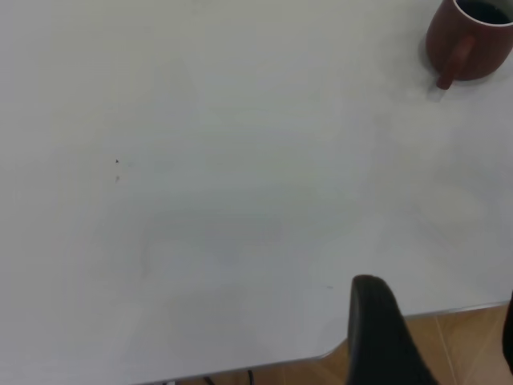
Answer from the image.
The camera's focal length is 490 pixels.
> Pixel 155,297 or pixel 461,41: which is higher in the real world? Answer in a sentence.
Pixel 461,41 is higher.
